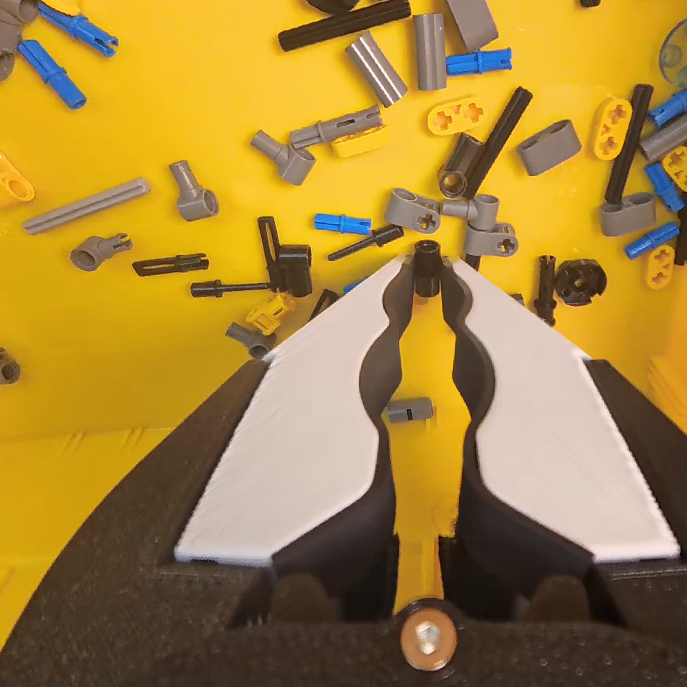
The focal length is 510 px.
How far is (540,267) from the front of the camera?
0.478 feet

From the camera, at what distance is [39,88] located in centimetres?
13.6

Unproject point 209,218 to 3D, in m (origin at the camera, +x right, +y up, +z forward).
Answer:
(-0.036, 0.037, 0.153)

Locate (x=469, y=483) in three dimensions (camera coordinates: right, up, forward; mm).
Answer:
(19, -20, 72)

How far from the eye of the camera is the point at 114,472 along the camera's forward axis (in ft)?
0.67

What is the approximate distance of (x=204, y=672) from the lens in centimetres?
5.4

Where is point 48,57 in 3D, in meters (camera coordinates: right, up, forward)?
(-0.067, 0.068, 0.129)

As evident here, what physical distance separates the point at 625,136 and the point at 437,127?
50 mm

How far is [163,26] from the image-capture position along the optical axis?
12.3 centimetres

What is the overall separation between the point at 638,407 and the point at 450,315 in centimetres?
5.5

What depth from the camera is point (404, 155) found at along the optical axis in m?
0.13

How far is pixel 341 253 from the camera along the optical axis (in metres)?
0.15

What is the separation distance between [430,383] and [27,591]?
13.9 centimetres

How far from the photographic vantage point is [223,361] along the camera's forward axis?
0.19 metres

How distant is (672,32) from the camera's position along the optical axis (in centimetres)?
10.3

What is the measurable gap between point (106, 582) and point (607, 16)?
143mm
